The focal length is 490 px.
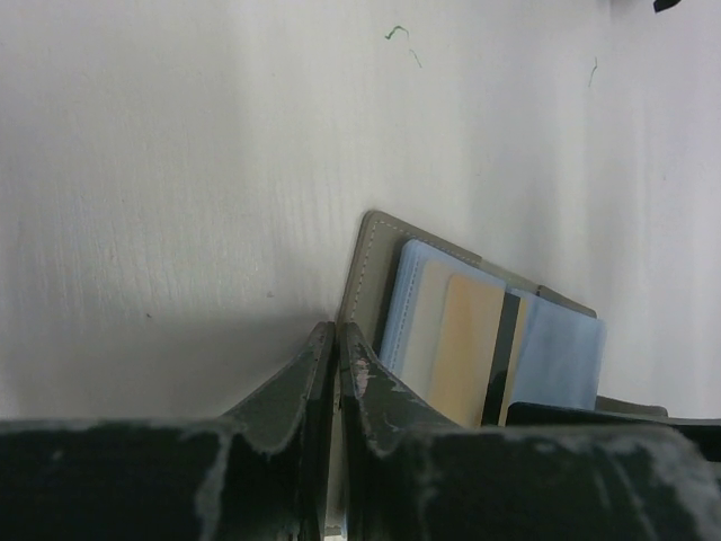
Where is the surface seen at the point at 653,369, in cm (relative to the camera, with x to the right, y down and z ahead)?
(18.7, 6.3, 31.6)

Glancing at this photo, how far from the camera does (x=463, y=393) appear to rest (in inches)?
7.15

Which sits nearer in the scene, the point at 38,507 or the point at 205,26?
the point at 38,507

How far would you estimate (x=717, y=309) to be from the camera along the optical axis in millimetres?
388

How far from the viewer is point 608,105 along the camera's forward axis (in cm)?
26.0

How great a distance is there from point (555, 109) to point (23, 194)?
0.703 feet

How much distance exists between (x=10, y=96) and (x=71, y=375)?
6.2 centimetres

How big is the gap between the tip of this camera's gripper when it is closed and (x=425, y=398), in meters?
0.04

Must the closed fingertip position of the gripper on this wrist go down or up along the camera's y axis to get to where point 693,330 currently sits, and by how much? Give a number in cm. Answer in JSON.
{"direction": "down", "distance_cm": 2.4}

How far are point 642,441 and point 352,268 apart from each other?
12.6 centimetres

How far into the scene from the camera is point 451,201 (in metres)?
0.18

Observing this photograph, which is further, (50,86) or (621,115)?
(621,115)

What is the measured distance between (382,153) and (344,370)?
0.09m

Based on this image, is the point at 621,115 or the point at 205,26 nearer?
the point at 205,26

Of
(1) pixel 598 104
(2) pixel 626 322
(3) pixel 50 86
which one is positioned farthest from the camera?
(2) pixel 626 322

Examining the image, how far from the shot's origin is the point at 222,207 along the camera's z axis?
5.06 inches

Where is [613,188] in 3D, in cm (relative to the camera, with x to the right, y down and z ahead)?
(13.6, -4.4, 26.7)

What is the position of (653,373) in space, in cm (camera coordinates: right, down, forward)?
(18.7, 6.6, 31.6)

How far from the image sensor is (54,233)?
104 millimetres

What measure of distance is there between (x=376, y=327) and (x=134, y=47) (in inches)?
4.13

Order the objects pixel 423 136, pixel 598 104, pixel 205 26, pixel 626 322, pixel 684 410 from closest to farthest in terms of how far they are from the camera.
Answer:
pixel 205 26 < pixel 423 136 < pixel 598 104 < pixel 626 322 < pixel 684 410

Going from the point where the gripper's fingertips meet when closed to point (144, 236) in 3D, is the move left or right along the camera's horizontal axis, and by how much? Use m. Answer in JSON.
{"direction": "left", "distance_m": 0.044}

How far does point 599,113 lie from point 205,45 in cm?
20.9

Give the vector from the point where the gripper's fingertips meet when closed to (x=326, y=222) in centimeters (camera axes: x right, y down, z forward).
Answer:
(-0.2, -3.4, 0.1)

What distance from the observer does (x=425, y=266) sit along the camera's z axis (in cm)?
16.5

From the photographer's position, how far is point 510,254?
0.21 meters

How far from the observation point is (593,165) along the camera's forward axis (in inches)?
9.92
